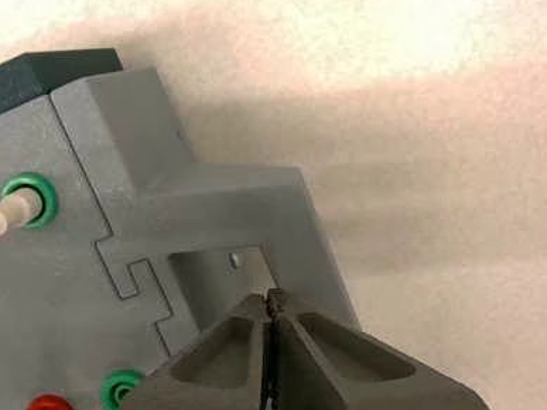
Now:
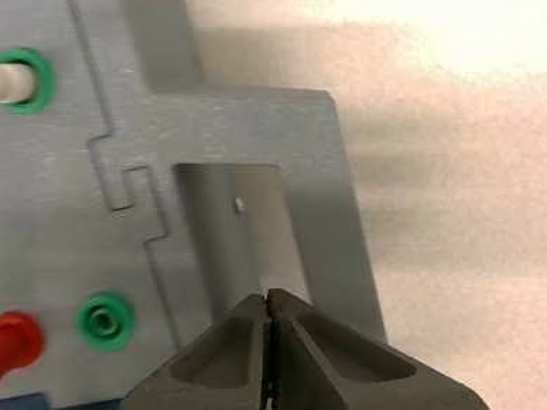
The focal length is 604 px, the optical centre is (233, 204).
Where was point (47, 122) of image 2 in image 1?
moved
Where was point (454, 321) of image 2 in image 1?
[341, 104]
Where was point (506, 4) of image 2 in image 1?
out of view
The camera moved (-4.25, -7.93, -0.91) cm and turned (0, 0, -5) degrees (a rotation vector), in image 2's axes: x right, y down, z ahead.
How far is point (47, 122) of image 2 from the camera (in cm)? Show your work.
In image 1: it moved, so can't triangulate
Estimated depth ≈ 14.3 cm
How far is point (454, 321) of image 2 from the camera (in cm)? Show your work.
In image 1: (341, 104)
Lens distortion: small
Corrected for the turn = (341, 104) rotated by (0, 0, 5) degrees = (349, 114)
Shift in y = 114 - 321 = -207 px
Pixels from centre = 114 - 204 = -90 px
Depth = (focal length · move down - pixels from centre · move ahead) / shift = (604 · (-7.93) - (-90) · (-0.91)) / (-207) = (-4789.72 - 81.9) / (-207) = -4871.62 / (-207) = 23.5 cm
